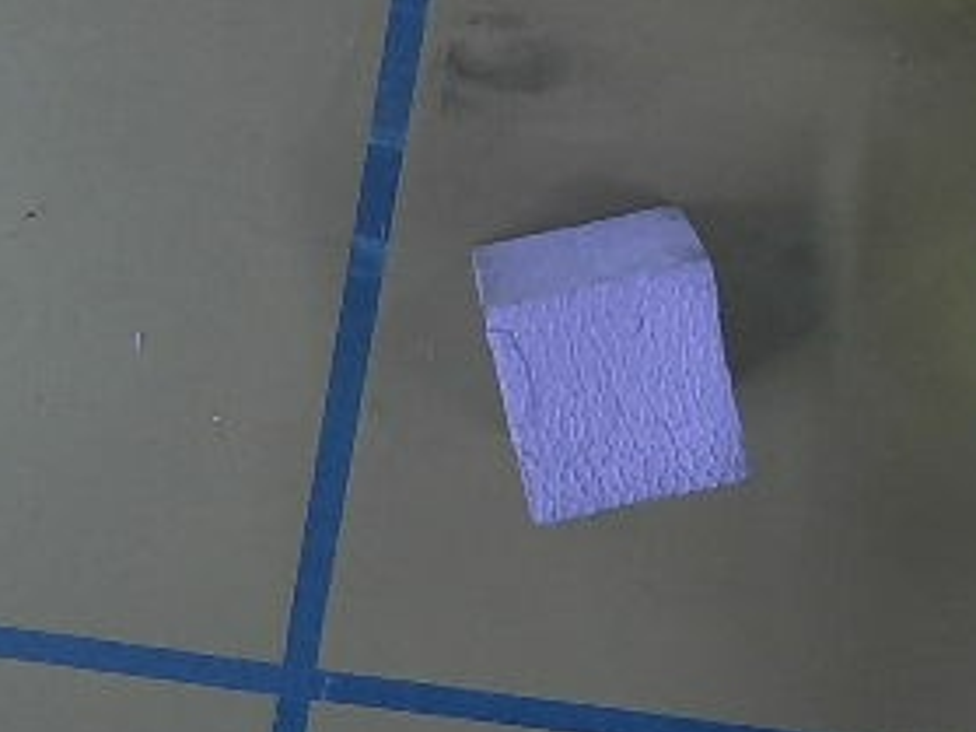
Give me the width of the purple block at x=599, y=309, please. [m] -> Around 0.054 m
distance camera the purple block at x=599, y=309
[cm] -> Around 38.9 cm
